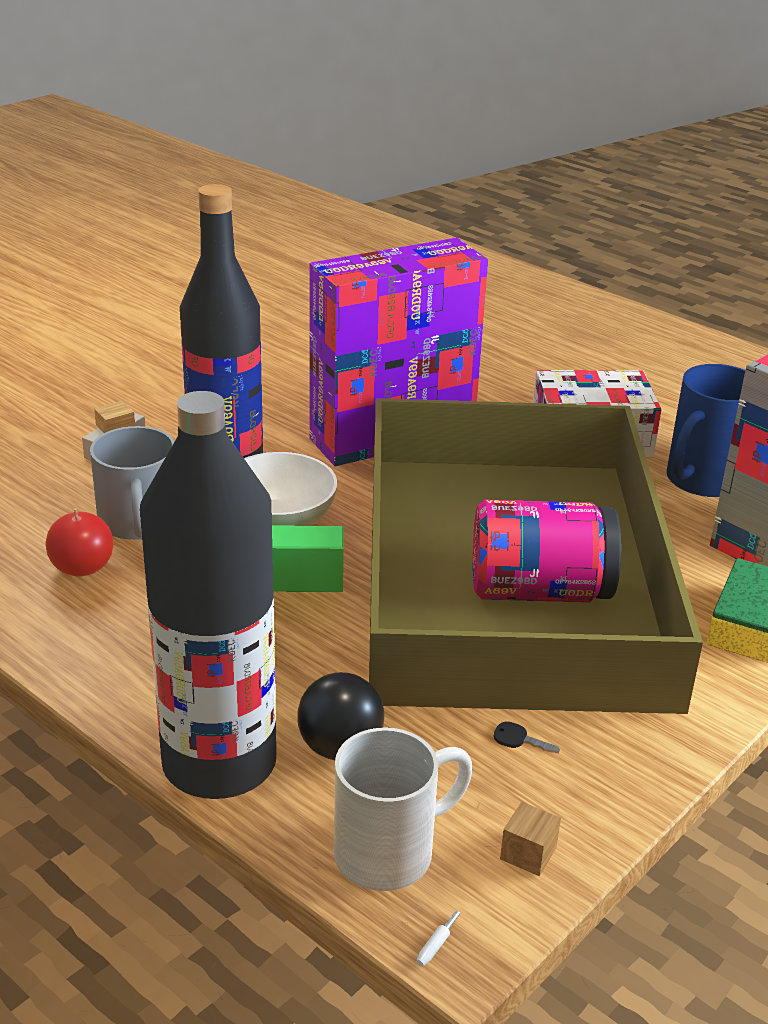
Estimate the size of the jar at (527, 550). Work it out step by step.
True size ~ 12.8 cm
Edge pixels: (473, 549), (620, 553)
Size in the image = sqrt((620 - 473)**2 + (553 - 549)**2) = 147 px
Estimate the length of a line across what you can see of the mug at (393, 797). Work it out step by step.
True size ~ 11.0 cm
Edge pixels: (364, 887), (414, 734)
Size in the image = sqrt((414 - 364)**2 + (887 - 734)**2) = 161 px
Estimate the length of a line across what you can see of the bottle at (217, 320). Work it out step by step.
True size ~ 7.4 cm
Edge pixels: (180, 322), (259, 319)
Size in the image = sqrt((259 - 180)**2 + (322 - 319)**2) = 79 px
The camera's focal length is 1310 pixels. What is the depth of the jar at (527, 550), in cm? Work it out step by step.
Distance = focal length * true size / size in the image = 1310 * 12.8 / 147 = 114.1 cm
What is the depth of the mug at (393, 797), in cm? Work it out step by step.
Distance = focal length * true size / size in the image = 1310 * 11.0 / 161 = 89.5 cm
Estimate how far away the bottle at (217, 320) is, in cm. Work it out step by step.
Distance = focal length * true size / size in the image = 1310 * 7.4 / 79 = 122.7 cm
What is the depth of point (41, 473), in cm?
134.2
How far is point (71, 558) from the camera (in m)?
1.166
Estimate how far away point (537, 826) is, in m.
0.922
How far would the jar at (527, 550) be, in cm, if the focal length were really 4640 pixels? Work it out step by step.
Distance = focal length * true size / size in the image = 4640 * 12.8 / 147 = 404.0 cm
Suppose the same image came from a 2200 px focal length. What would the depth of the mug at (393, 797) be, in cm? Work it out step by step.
Distance = focal length * true size / size in the image = 2200 * 11.0 / 161 = 150.3 cm
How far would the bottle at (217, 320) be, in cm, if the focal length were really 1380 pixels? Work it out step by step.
Distance = focal length * true size / size in the image = 1380 * 7.4 / 79 = 129.3 cm
